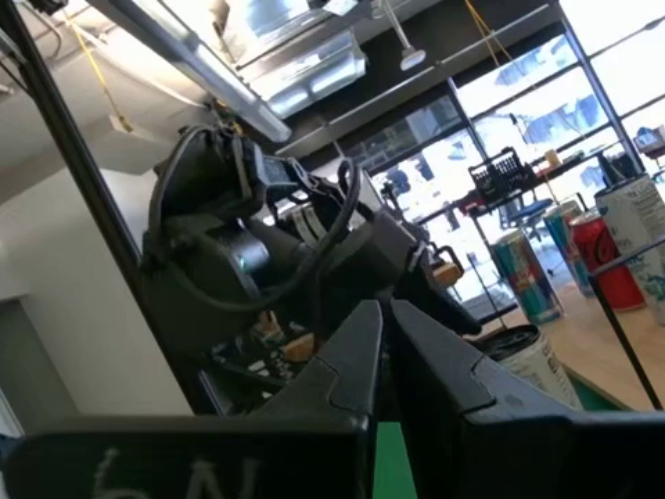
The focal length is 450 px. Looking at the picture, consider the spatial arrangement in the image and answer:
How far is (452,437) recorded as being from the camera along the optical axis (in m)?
0.065

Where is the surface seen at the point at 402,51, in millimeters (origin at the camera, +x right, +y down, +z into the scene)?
(632, -1777, 4026)

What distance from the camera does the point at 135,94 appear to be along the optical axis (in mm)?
3206

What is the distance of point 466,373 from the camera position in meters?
0.068

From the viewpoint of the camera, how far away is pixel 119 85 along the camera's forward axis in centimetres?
305.4

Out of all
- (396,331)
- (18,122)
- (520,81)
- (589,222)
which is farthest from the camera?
(520,81)

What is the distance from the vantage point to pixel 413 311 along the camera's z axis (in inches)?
3.80

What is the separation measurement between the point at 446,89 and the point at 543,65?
0.867 m

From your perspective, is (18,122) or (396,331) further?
(18,122)

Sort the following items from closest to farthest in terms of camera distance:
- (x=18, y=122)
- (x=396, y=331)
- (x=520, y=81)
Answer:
(x=396, y=331), (x=18, y=122), (x=520, y=81)

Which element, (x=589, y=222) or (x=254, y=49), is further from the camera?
(x=254, y=49)

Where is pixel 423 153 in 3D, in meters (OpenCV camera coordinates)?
(0.828, -0.876, 4.073)

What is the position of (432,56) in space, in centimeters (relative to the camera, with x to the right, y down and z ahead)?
(90.1, -173.1, 399.1)

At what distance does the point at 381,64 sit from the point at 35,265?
3293 millimetres

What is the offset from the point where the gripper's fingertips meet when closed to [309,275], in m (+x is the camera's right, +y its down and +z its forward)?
(-0.030, -0.002, 0.181)

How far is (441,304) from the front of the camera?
358mm

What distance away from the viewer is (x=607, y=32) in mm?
3755

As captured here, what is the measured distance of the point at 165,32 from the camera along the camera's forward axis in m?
2.402

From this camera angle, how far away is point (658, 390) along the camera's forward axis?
0.352 metres

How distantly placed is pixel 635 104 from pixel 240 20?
10.820ft

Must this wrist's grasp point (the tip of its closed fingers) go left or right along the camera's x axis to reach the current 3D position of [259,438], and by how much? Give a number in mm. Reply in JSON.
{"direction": "left", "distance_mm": 21}

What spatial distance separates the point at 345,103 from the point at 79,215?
2.387 meters

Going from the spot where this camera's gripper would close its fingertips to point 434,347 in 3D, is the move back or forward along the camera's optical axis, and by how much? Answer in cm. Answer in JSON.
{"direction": "back", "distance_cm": 3.0}

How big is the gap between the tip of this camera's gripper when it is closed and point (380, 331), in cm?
2.2

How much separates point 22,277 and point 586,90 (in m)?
4.869

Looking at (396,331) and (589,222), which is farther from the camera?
(589,222)

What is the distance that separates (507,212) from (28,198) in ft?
12.562
